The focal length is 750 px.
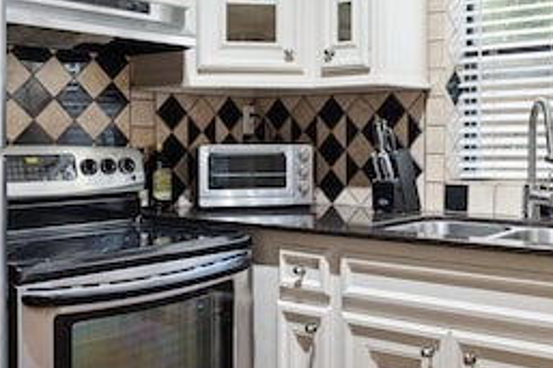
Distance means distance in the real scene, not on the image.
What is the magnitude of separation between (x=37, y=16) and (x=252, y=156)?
3.06ft

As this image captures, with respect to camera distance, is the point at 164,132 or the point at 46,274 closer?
the point at 46,274

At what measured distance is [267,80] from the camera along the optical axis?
2752 mm

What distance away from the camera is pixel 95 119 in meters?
2.80

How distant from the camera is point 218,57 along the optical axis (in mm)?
2710

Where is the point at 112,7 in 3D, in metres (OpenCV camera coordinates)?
(-0.50, -0.55, 2.43)

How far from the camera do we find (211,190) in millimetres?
2815

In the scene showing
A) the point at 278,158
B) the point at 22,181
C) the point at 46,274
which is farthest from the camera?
the point at 278,158

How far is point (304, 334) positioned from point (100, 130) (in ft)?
3.53

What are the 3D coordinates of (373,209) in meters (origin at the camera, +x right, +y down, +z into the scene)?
(0.36, 0.09, 2.74)

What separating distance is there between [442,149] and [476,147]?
0.13 m

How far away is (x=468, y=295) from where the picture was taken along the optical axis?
1905 millimetres

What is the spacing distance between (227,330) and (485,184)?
103 cm

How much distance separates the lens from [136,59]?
9.48 feet

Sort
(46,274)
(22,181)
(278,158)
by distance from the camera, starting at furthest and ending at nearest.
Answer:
(278,158) → (22,181) → (46,274)

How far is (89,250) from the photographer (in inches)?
83.3

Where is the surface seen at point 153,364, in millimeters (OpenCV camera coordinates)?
(-316, 482, 2127)

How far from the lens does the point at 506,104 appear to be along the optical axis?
8.54ft

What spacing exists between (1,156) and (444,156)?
61.4 inches

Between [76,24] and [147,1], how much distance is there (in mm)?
316

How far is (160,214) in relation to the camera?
2754mm

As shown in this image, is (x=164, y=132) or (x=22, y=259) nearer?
(x=22, y=259)

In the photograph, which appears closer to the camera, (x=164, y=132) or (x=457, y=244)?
(x=457, y=244)
